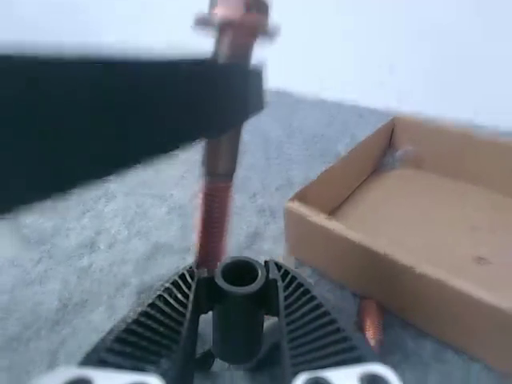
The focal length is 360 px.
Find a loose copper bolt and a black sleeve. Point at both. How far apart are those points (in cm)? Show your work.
Loose copper bolt: at (370, 322), depth: about 17.1 cm
Black sleeve: at (238, 313), depth: about 11.8 cm
Gap in the image plane: about 6.4 cm
Depth gap = 17.1 - 11.8 = 5.3 cm
Distance = sqrt(gap in the image plane^2 + depth gap^2) = sqrt(6.4^2 + 5.3^2) = 8.3 cm
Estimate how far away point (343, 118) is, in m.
0.358
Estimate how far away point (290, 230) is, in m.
0.205
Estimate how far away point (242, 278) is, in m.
0.129
